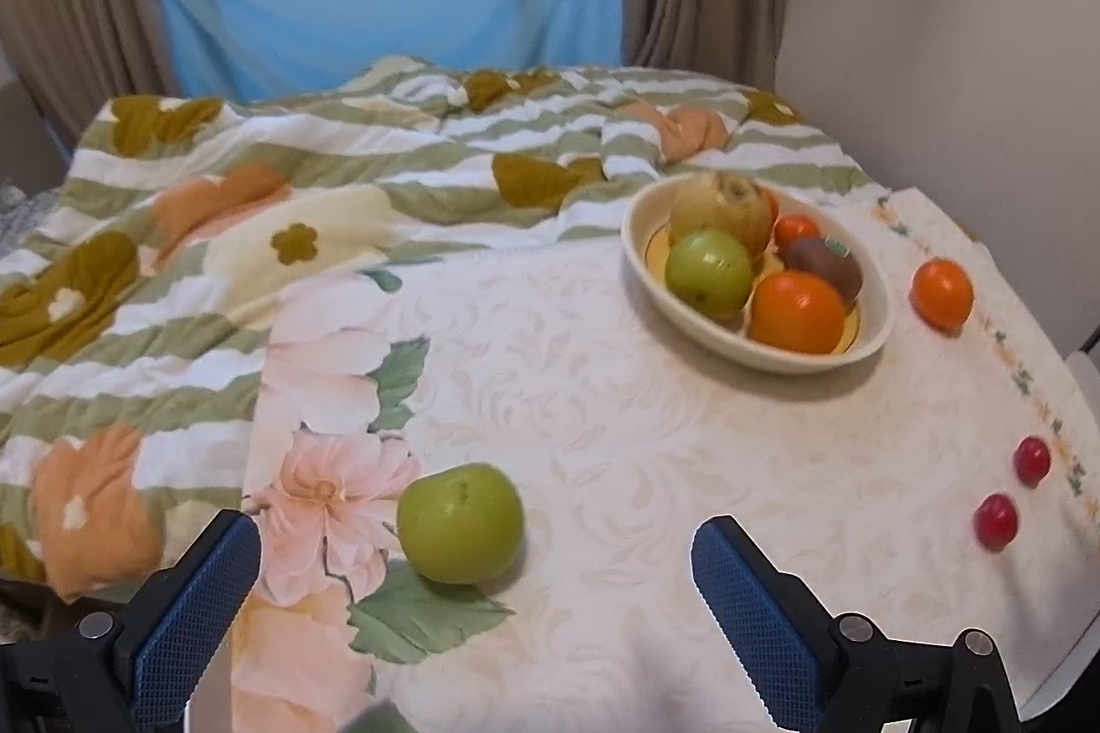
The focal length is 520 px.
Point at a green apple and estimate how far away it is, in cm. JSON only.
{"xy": [460, 524], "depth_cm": 18.9}
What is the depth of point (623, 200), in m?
0.62
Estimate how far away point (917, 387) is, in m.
0.25
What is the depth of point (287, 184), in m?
0.79
